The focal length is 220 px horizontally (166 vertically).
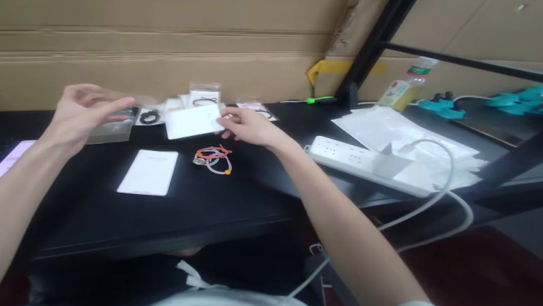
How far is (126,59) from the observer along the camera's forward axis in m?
0.363

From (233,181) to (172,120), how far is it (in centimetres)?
18.3

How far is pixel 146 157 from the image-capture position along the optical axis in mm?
350

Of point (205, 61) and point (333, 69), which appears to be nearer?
point (205, 61)

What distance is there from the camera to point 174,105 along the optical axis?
1.503 ft

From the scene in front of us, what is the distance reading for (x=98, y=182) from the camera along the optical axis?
289 mm

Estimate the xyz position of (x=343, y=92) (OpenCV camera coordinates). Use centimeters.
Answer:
(20.7, -23.4, 67.5)

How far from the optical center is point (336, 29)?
52.7cm

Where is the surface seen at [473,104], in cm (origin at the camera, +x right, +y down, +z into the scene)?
(64.8, -22.9, 89.0)

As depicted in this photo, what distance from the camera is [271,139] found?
32.9 cm

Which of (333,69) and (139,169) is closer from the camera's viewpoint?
(139,169)

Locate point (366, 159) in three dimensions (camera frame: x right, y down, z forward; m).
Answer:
(0.159, 0.009, 0.453)

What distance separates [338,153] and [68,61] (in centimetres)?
57.2

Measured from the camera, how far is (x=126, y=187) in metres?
0.297

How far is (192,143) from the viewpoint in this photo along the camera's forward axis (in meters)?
0.407

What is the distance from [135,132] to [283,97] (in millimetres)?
417

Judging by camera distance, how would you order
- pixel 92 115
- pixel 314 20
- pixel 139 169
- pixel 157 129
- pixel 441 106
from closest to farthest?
1. pixel 92 115
2. pixel 139 169
3. pixel 157 129
4. pixel 314 20
5. pixel 441 106

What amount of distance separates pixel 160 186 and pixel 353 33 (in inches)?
23.61

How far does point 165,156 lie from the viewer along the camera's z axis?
1.190 feet

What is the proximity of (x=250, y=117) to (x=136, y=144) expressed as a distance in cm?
22.4

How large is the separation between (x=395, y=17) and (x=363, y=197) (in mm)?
519

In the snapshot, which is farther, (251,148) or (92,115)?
(251,148)

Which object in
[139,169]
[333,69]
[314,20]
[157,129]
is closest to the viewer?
[139,169]
